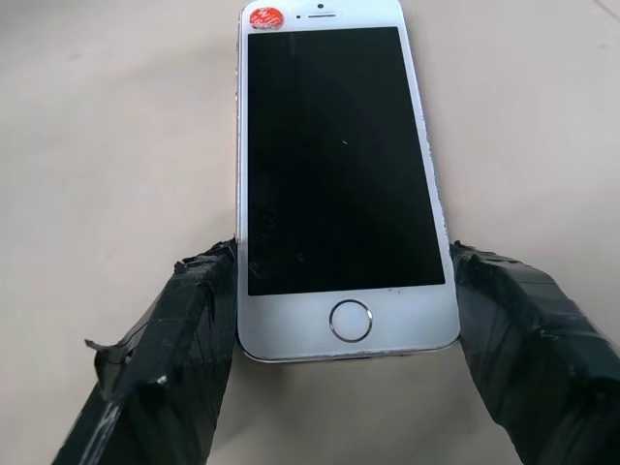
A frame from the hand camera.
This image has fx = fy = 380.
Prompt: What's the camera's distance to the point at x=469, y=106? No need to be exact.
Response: about 0.13 m

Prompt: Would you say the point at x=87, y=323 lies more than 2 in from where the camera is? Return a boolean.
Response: true

